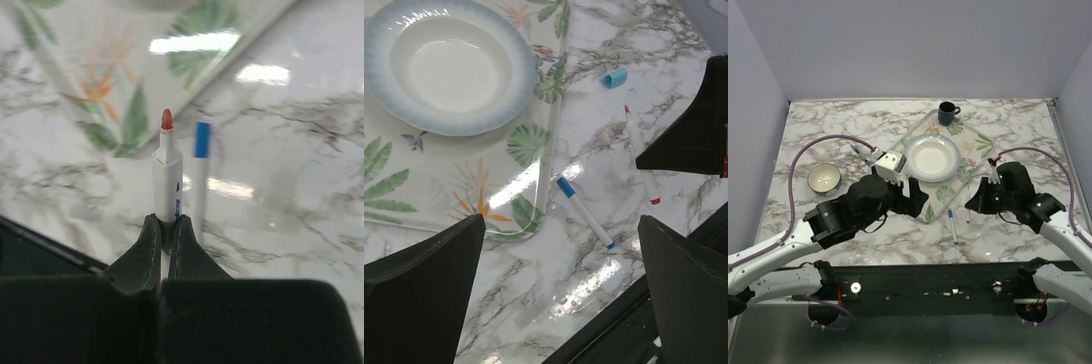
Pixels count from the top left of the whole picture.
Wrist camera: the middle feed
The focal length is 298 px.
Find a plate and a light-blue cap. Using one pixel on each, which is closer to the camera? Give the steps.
Plate: pixel (371, 75), depth ≈ 33.7 cm
Light-blue cap: pixel (616, 78), depth ≈ 49.6 cm
Comparison: 33.7 < 49.6
Closer: plate
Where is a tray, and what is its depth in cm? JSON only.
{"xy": [374, 205], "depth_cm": 33.8}
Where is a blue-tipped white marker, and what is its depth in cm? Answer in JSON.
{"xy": [585, 215], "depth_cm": 41.6}
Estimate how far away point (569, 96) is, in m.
0.48
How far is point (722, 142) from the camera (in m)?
0.25
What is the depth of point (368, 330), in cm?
6.6
